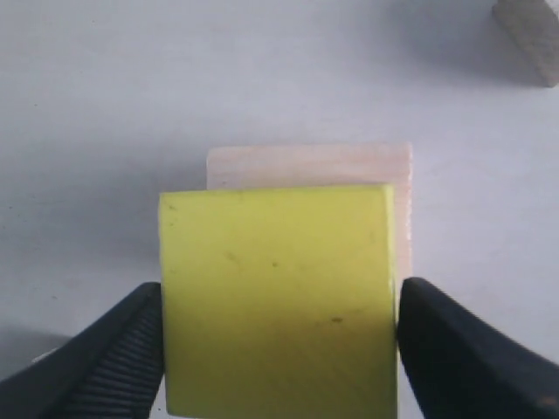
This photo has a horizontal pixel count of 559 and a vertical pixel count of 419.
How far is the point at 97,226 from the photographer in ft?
0.947

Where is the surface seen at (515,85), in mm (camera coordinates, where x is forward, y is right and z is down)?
(217, 119, -54)

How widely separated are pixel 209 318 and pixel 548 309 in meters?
0.188

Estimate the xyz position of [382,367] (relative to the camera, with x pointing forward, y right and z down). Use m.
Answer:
(0.102, 0.024, 0.041)

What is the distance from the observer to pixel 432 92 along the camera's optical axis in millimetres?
228

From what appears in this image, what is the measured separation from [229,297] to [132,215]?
193 mm

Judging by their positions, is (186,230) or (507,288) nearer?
(186,230)

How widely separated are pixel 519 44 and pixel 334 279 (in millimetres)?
178

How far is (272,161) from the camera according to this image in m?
0.170

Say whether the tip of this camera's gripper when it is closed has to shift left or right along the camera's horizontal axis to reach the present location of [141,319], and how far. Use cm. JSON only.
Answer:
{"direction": "left", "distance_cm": 3.1}

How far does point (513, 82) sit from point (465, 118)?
0.089 ft

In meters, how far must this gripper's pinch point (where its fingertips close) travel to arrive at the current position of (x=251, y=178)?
0.067

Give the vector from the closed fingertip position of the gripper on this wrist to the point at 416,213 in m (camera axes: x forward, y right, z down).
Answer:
(0.112, 0.073, -0.023)

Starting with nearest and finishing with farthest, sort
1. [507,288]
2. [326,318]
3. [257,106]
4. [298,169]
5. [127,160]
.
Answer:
[326,318], [298,169], [507,288], [257,106], [127,160]

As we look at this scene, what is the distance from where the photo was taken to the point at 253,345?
10.6 centimetres

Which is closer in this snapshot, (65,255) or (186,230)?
(186,230)

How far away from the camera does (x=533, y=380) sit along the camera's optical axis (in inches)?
2.67

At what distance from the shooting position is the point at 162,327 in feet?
0.344

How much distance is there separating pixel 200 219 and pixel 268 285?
2.4cm

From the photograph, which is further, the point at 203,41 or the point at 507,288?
the point at 203,41

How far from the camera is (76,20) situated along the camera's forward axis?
287 millimetres

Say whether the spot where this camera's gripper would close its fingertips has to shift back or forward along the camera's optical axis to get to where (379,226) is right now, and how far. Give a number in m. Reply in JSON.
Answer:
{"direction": "back", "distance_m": 0.018}

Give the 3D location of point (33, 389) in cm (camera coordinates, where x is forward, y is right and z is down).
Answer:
(6.4, -3.6, 2.9)

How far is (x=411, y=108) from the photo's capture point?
0.757ft

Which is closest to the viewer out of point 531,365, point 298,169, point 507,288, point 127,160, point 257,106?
point 531,365

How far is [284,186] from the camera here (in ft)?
0.552
